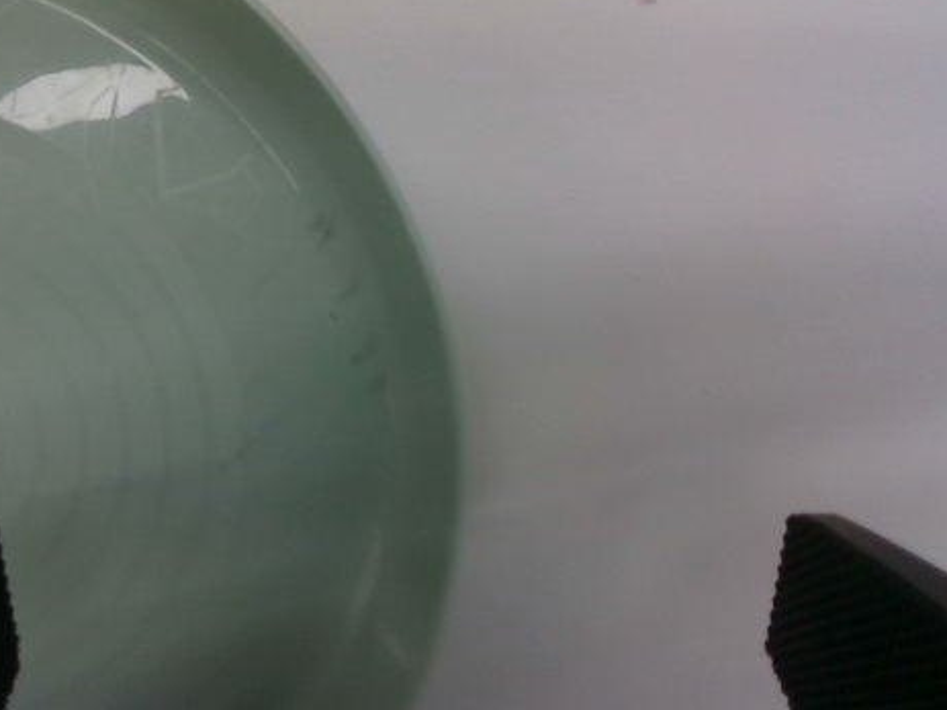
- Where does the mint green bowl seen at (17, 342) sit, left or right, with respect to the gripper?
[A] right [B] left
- [B] left
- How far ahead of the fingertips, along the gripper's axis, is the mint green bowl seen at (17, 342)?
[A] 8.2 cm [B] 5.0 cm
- [B] 5.0 cm
